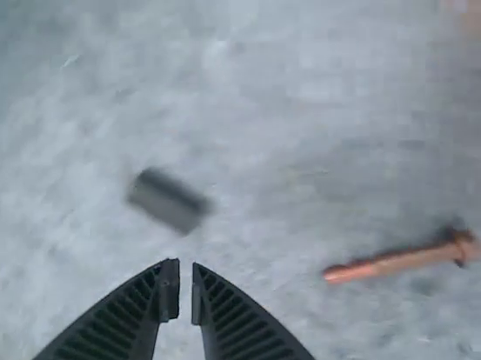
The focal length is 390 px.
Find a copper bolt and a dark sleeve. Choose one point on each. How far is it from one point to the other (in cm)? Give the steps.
Copper bolt: at (404, 260), depth ≈ 20.5 cm
Dark sleeve: at (169, 201), depth ≈ 19.1 cm
Gap across the image ≈ 12.4 cm
Depth gap = 20.5 - 19.1 = 1.4 cm
Distance = √(gap across the image² + depth gap²) = √(12.4² + 1.4²) = 12.5 cm
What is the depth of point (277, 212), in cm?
20.3
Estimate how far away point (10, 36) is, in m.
0.17
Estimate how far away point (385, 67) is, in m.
0.17
